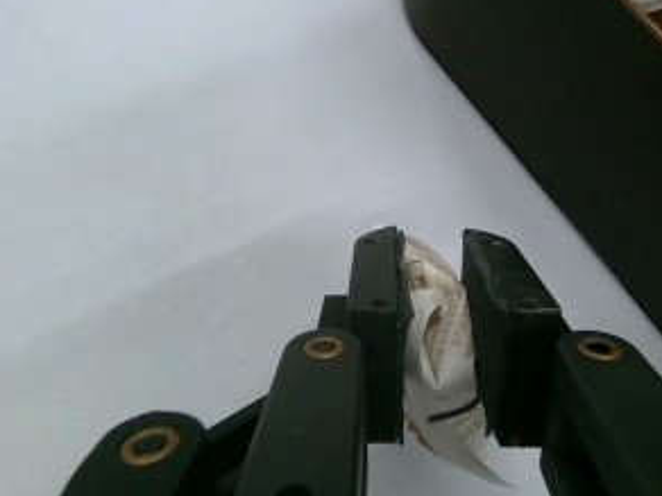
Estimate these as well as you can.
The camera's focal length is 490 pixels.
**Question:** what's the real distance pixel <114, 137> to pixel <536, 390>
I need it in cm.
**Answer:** 13.2

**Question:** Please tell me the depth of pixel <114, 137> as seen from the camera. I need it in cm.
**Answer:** 15.0

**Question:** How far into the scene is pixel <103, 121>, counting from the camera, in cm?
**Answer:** 15.1

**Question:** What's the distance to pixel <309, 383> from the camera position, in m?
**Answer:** 0.064

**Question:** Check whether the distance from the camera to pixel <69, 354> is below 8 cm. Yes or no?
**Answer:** no

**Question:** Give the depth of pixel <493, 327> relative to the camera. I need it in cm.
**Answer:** 7.7

